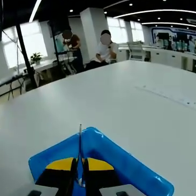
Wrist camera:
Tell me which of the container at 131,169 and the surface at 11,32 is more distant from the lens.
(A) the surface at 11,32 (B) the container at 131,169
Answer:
A
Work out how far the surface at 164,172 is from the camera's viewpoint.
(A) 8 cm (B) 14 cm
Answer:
B
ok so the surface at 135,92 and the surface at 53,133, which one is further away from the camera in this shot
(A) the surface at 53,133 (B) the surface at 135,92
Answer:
B
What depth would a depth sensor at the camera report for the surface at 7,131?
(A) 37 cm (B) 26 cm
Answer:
B
